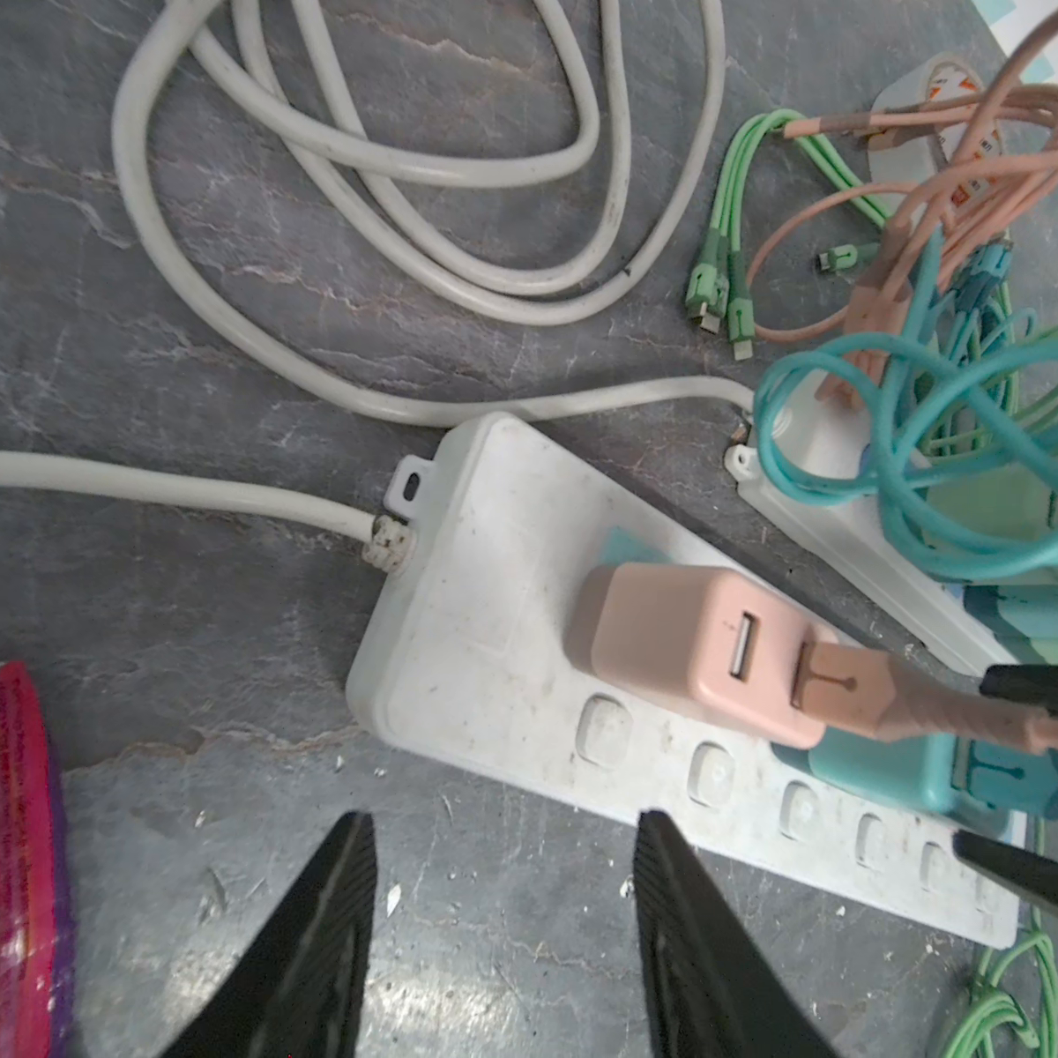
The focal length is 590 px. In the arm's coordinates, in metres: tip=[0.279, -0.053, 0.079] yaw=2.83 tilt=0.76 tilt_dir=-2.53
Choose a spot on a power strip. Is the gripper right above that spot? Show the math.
Power strip: at (468, 689)
Spot straight below the gripper: (368, 748)
Gap right in the image: about 0.013 m
Gap up in the image: about 0.018 m
Image right, in the arm's axes = (cos(yaw), sin(yaw)) = (cos(2.83), sin(2.83)) = (-0.952, 0.307)
Image up, in the arm's axes = (-sin(yaw), cos(yaw)) = (-0.307, -0.952)
Move = gap right * image right + gap up * image up = 0.013 * (-0.952, 0.307) + 0.018 * (-0.307, -0.952) = (-0.018, -0.013) m
New position = tip + move = (0.279, -0.053) + (-0.018, -0.013) = (0.261, -0.066) m
Length of the move = sqrt((-0.018)^2 + (-0.013)^2) = 0.022 m
Lined up (within 0.02 m)? 0.022 >= 0.02, so no
